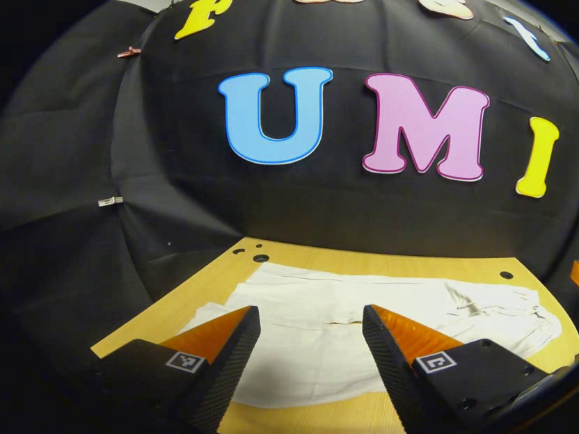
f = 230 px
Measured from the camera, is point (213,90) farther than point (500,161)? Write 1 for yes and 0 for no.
1
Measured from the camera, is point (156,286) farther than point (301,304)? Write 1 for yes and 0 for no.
1
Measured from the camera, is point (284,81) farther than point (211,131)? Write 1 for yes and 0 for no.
0
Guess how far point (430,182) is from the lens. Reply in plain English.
It's about 501 mm away.
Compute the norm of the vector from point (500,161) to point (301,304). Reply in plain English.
roughly 686 mm
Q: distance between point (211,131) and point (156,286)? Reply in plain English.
It's about 723 mm.
